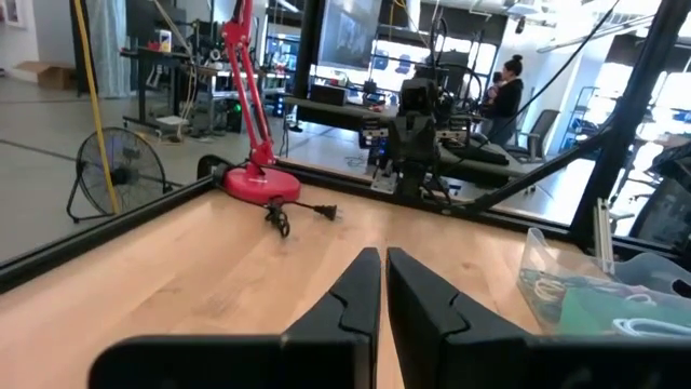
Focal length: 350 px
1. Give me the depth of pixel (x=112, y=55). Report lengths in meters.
about 4.182 meters
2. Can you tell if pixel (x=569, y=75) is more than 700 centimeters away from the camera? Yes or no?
no
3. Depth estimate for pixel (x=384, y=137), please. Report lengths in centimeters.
about 59.4 centimeters
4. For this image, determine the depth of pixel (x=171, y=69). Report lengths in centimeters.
about 406.0 centimeters
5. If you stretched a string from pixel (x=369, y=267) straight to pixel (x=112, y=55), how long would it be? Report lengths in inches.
about 208.1 inches
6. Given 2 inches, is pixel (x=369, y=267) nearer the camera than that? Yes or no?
no
